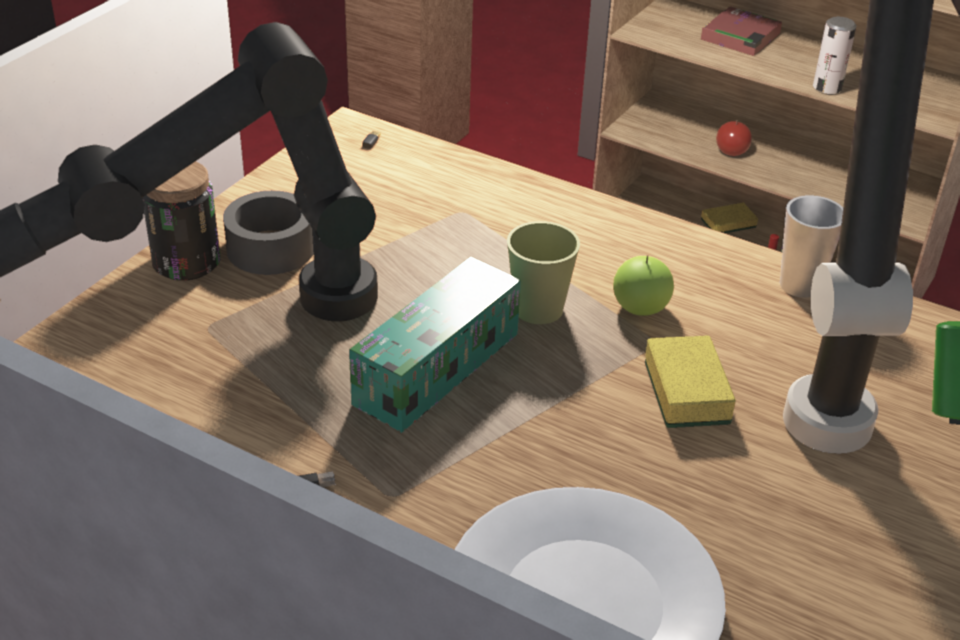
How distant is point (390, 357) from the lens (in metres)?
1.250

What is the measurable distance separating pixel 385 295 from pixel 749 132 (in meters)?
1.367

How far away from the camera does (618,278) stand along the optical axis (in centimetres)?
141.2

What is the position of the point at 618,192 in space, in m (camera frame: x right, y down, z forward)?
(0.310, -0.286, 2.898)

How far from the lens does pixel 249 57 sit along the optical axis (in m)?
1.227

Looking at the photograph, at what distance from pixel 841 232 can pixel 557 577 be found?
15.95 inches

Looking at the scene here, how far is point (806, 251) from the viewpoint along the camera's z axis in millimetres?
1424

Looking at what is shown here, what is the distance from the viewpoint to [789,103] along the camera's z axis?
268.2cm

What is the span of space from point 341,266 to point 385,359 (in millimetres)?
174

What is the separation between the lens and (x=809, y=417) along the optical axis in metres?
1.260

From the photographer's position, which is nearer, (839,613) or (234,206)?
(839,613)

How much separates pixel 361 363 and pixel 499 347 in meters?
0.181

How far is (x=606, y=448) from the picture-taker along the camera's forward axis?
126.8 centimetres

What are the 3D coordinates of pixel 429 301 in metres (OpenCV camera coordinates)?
(-0.052, -0.019, 1.321)

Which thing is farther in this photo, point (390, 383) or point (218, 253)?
point (218, 253)

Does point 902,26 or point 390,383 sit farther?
point 390,383

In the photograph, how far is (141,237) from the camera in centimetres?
181.4
